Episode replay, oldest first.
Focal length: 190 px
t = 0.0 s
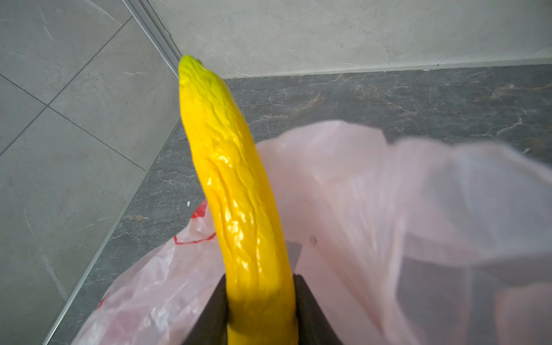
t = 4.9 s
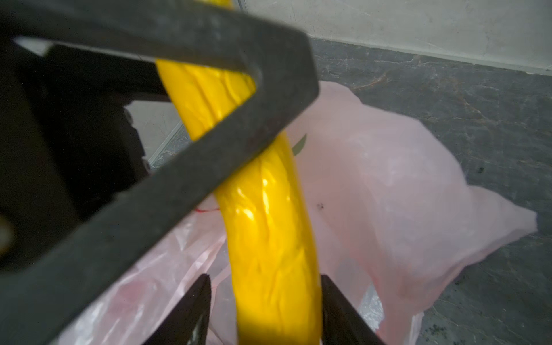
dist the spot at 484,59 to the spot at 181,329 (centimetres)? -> 51.6 cm
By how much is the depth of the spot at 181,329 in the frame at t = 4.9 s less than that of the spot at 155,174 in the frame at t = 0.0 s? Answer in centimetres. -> 37.8 cm
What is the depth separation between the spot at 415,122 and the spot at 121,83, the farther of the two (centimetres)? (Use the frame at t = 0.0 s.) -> 14.9 cm
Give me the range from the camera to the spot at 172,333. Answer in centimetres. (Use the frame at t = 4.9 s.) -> 6.0 cm
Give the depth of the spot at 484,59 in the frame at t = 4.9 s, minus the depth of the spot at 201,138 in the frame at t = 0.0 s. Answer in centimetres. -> 23.7 cm
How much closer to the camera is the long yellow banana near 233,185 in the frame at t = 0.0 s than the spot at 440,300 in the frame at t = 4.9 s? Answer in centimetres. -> 14.0 cm
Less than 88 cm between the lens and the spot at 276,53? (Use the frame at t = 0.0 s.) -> yes
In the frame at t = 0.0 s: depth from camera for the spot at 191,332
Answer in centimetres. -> 6.1 cm
